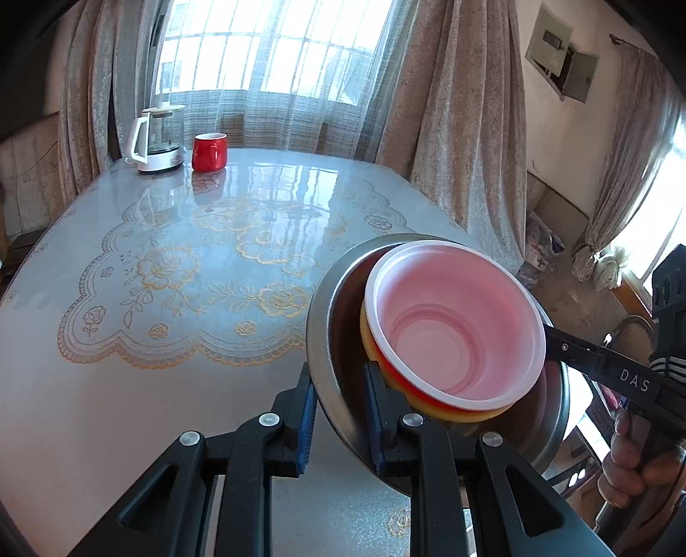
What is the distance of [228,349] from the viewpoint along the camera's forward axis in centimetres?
23.1

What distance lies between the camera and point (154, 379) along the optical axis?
0.184 metres

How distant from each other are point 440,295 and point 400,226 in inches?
14.56

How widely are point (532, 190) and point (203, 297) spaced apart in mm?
2382

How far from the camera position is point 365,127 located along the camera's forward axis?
99.5 centimetres

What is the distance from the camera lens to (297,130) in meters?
0.919

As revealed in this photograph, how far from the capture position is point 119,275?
0.815 ft

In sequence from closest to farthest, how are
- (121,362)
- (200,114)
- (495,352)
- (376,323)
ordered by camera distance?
(376,323) → (495,352) → (121,362) → (200,114)

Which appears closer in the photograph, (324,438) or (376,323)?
(376,323)

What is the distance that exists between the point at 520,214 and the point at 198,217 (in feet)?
4.981

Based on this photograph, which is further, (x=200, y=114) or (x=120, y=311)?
(x=200, y=114)

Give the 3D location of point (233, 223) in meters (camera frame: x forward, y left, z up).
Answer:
(0.385, 0.171, 0.122)

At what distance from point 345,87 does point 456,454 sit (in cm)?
123.9

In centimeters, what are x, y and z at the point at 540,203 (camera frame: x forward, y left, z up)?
(168.7, -174.0, 83.5)

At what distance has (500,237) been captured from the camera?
1.232 m

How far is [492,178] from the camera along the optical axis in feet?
3.371

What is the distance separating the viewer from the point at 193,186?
1.493ft
